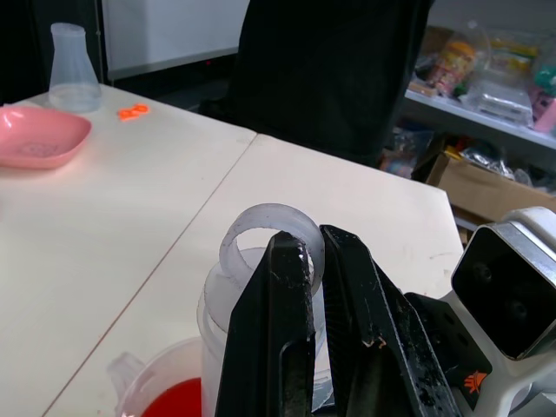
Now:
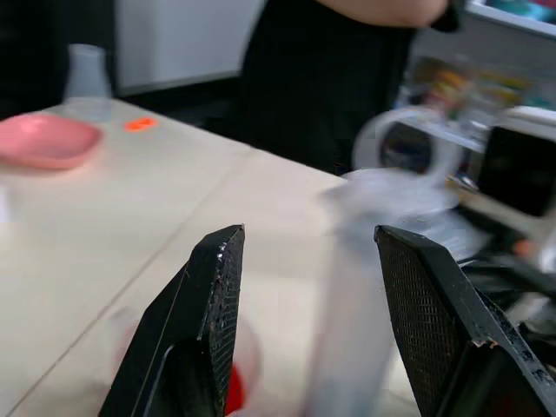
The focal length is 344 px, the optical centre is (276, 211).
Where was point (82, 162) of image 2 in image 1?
[71, 158]
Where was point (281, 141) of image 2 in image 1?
[286, 124]
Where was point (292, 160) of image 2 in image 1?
[299, 144]
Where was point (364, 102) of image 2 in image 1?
[376, 79]
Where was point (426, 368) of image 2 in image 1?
on the gripper
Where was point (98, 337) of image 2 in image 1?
[98, 370]
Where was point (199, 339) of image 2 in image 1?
on the gripper
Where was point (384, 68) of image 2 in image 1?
[397, 39]
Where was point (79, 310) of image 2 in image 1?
[74, 338]
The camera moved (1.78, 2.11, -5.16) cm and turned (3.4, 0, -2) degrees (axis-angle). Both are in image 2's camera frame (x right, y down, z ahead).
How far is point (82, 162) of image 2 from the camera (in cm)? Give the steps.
In image 1: (71, 158)
Lens distortion: small
Corrected for the turn = (71, 158) rotated by (-3.4, 0, 2) degrees = (74, 172)
Disparity in y = 172 - 162 = 10 px
Pixels from centre = 172 - 211 = -39 px
Depth = (focal length × move down - pixels from centre × move ahead) / disparity = (344 × 2.11 - (-39) × (-5.16)) / 10 = (725.84 - 201.24) / 10 = 524.6 / 10 = 52.5 cm
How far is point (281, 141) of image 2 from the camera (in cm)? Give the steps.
In image 1: (286, 124)
Lens distortion: small
Corrected for the turn = (286, 124) rotated by (-3.4, 0, 2) degrees = (289, 146)
Disparity in x = 289 - 281 = 8 px, too small to triangulate
Depth by eye ≈ 81.6 cm
